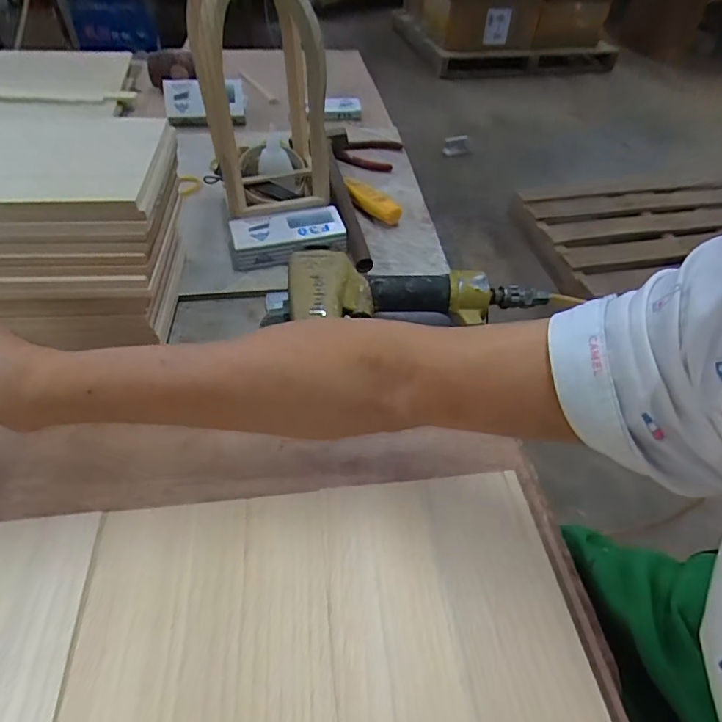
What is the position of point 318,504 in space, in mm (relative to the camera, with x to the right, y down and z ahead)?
(-31, 104, 359)

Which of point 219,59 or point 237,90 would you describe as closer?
point 219,59

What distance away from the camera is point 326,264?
46.8cm

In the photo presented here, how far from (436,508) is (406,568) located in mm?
49

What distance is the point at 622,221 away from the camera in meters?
1.878

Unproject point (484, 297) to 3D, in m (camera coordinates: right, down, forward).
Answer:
(0.119, -0.061, 0.478)

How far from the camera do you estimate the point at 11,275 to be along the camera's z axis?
0.396m

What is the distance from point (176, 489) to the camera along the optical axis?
1.232ft

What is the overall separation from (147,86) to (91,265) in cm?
73.4

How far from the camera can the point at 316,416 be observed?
1.014ft

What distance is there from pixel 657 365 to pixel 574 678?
0.198 meters

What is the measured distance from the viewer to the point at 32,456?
15.07 inches

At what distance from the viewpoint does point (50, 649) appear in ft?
0.958

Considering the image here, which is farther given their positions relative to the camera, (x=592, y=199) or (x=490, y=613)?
(x=592, y=199)

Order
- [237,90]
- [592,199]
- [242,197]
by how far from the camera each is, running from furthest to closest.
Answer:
1. [592,199]
2. [237,90]
3. [242,197]

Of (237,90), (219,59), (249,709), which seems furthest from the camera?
(237,90)

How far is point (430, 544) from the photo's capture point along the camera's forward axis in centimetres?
34.2

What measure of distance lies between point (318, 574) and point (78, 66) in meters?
1.015

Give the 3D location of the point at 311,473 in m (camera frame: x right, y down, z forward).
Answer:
(-0.038, 0.087, 0.385)

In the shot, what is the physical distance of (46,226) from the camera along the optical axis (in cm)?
37.9

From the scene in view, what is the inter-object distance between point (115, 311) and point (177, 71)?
0.679 m

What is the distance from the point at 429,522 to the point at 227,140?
1.417ft

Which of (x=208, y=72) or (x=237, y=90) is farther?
(x=237, y=90)
